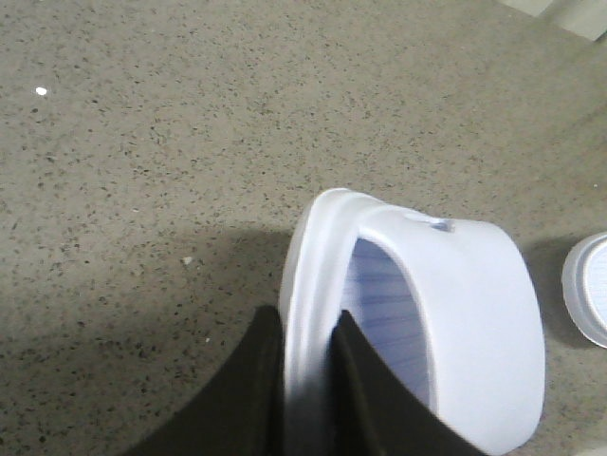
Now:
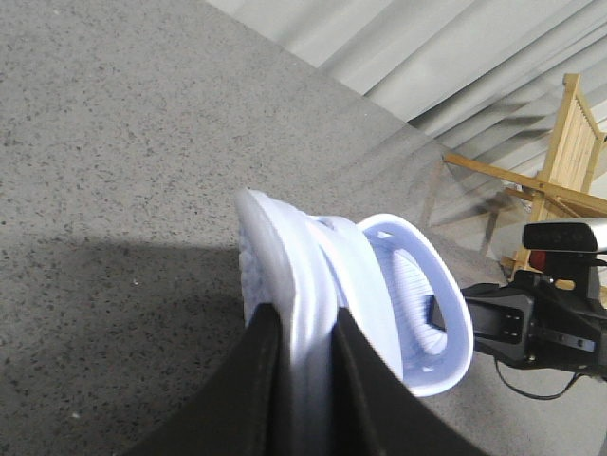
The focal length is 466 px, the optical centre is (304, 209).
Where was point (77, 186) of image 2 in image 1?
[313, 143]
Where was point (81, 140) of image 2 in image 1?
[314, 106]
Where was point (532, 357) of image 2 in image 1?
out of view
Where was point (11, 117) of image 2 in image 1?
[265, 90]
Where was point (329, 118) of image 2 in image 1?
[551, 69]
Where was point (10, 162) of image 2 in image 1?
[267, 125]
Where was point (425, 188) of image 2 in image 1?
out of view
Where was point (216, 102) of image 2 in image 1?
[426, 63]
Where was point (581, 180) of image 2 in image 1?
out of view
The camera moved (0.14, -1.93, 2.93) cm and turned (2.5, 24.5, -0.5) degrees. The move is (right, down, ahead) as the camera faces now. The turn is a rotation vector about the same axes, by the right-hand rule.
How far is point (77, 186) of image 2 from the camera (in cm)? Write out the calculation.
Same point in image 1: (313, 143)
Lens distortion: small
With the camera's turn undone = (313, 143) rotated by (-2.5, -24.5, 0.5) degrees = (103, 158)
Disparity in y = 158 - 186 = -28 px
Pixels from centre = 158 - 209 = -51 px
Depth = (focal length · move down - pixels from centre · move ahead) / disparity = (466 · (-1.93) - (-51) · 2.93) / (-28) = (-899.38 - (-149.43)) / (-28) = -749.95 / (-28) = 26.8 cm
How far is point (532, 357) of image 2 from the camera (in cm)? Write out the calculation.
Same point in image 1: out of view, so can't triangulate
Depth ≈ 33.7 cm
